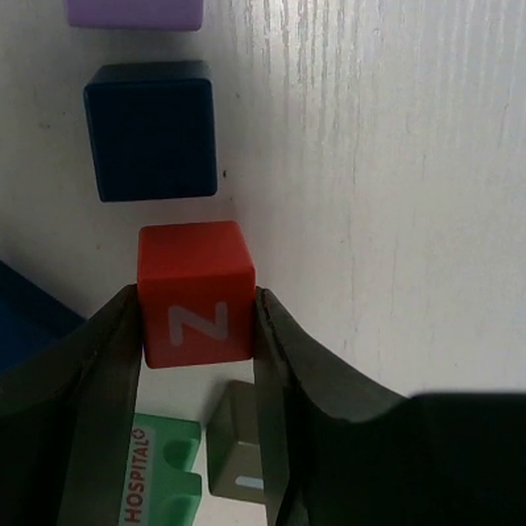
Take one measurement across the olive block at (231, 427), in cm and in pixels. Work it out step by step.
Actual span ≈ 4.1 cm
Edge pixels: (228, 381), (236, 500)
Span in the image = √((236 − 228)² + (500 − 381)²) = 119 px
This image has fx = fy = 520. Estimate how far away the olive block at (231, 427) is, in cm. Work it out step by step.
Depth = focal length × actual span ÷ span in the image = 520 × 4.1 ÷ 119 = 17.9 cm
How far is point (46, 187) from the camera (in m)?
0.157
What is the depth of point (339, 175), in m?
0.161
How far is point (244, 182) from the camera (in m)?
0.160
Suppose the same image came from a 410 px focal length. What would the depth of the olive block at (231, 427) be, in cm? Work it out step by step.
Depth = focal length × actual span ÷ span in the image = 410 × 4.1 ÷ 119 = 14.1 cm
